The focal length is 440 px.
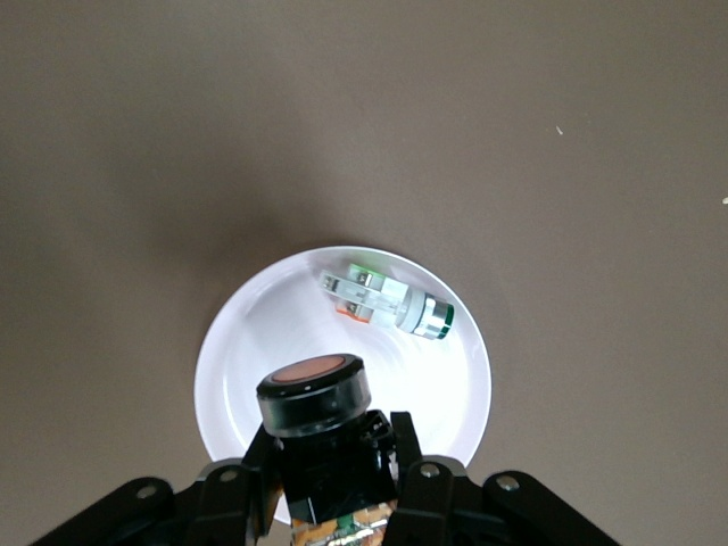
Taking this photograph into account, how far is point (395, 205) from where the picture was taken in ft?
0.931

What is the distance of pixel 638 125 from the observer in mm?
290

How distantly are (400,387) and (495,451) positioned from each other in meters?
0.083

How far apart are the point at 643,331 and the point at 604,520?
0.457 feet

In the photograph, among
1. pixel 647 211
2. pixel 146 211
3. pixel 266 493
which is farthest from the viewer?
pixel 647 211

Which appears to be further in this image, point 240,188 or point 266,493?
point 240,188

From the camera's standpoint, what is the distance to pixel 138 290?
277 mm

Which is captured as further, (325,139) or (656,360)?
(656,360)

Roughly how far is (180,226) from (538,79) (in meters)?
0.248

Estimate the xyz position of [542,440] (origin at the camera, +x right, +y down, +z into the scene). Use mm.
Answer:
(122, 116, 305)

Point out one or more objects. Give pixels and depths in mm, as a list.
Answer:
- switch (315, 396): 126 mm
- plate (229, 354): 279 mm

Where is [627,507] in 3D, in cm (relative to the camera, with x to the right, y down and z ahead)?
(18.8, 16.8, 31.4)

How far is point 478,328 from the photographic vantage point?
0.295 meters

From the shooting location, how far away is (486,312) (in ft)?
0.966

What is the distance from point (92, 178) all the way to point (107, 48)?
7.8cm

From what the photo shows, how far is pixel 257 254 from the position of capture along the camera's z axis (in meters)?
0.281

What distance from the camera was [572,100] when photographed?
11.25 inches

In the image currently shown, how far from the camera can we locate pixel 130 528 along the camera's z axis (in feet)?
0.319
